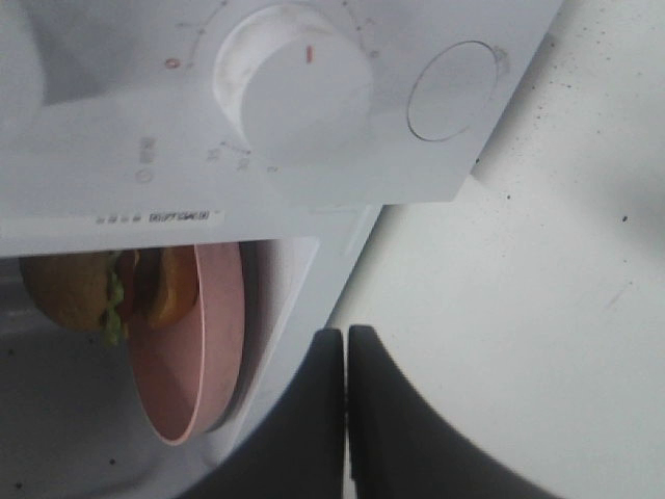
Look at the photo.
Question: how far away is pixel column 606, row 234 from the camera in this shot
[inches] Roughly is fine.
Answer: 7

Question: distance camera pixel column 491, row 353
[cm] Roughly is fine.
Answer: 21

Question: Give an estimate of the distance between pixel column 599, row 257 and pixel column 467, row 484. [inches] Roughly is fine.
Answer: 5

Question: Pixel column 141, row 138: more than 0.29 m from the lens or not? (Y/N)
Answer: N

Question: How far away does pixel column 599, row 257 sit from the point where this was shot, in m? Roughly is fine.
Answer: 0.17

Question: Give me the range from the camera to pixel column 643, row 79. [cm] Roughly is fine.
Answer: 16

